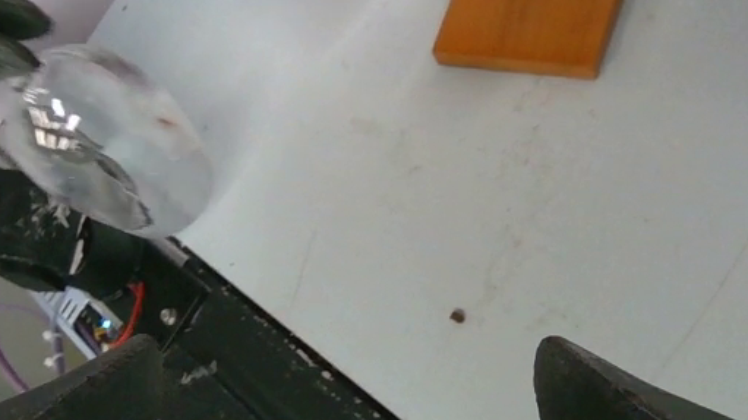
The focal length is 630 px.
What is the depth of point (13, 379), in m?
0.601
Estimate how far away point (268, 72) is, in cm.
56.6
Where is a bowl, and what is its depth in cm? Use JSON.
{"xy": [111, 136], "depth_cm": 25.4}
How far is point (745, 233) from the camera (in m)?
0.362
